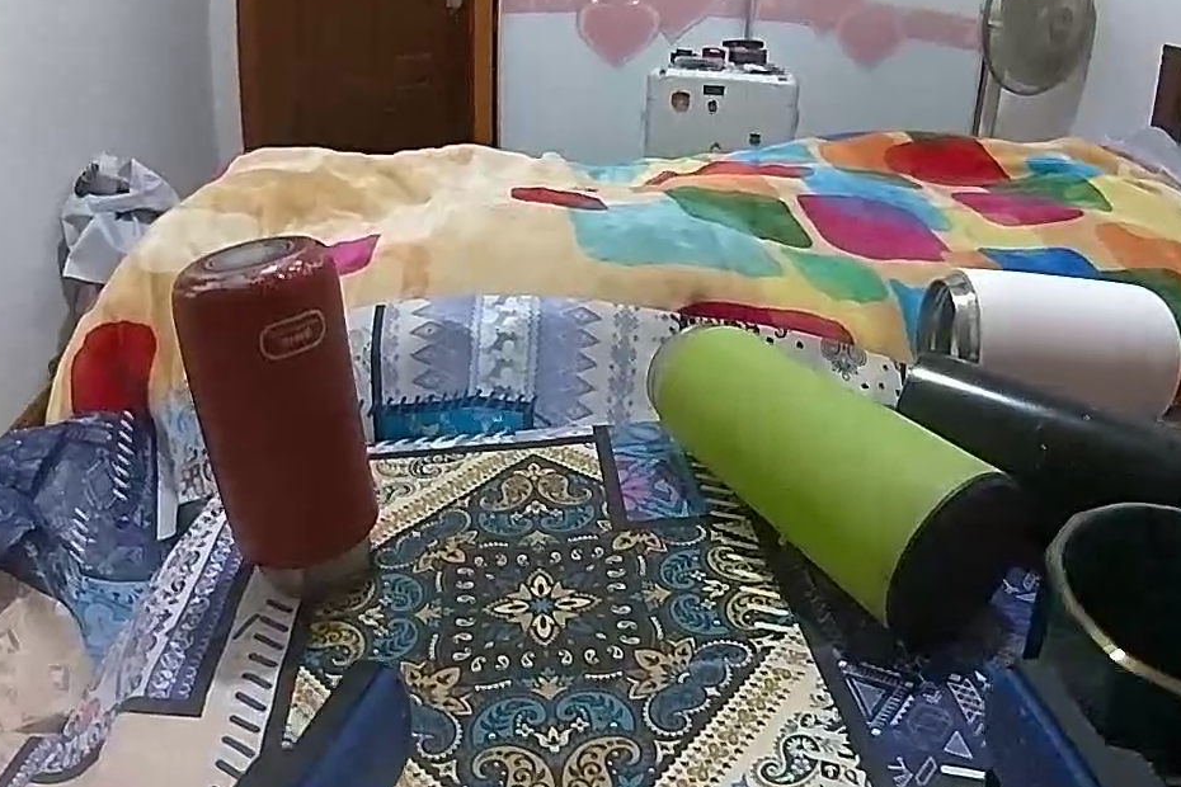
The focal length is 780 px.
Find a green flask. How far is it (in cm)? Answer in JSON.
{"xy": [826, 477], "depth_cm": 25.9}
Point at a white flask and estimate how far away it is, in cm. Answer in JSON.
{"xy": [1054, 338], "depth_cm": 35.1}
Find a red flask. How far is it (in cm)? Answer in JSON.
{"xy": [272, 414], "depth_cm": 22.1}
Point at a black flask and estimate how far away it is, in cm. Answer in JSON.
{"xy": [1105, 452], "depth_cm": 27.2}
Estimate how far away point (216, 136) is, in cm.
219.0
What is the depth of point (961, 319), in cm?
35.8
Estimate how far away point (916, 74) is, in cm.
207.0
